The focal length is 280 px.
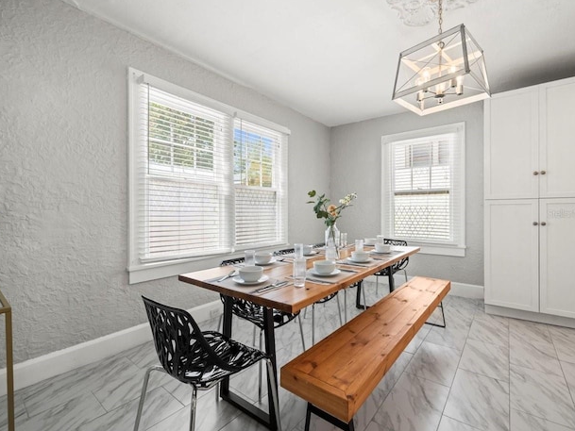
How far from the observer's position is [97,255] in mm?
2270

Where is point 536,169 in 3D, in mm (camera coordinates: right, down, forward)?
(2640, -491, 2959)

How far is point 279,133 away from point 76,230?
270 cm

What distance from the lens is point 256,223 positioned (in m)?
3.69

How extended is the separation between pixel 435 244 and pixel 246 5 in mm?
3764

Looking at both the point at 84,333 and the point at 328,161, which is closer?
the point at 84,333

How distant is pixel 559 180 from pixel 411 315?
2334mm

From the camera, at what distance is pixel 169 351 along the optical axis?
126 centimetres

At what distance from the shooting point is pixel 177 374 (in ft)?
4.12

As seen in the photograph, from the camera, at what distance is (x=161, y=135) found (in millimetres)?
2685

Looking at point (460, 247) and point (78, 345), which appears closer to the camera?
point (78, 345)

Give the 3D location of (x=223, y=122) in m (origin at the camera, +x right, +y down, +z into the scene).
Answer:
(-0.73, -1.07, 3.23)

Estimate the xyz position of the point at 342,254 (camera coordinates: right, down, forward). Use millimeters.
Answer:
(513, 360, 2629)

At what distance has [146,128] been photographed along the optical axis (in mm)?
2574

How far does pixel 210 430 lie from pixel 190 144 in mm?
2415

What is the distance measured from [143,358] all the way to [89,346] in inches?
16.3

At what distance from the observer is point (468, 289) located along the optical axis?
382 centimetres

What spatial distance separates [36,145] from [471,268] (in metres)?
4.83

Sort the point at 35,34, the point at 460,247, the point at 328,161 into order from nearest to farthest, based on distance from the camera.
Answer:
the point at 35,34 < the point at 460,247 < the point at 328,161

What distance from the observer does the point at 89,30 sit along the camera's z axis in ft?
7.27

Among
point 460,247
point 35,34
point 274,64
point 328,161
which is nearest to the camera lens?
point 35,34

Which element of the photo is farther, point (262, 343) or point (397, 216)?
point (397, 216)

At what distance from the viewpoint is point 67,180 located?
2.12 meters
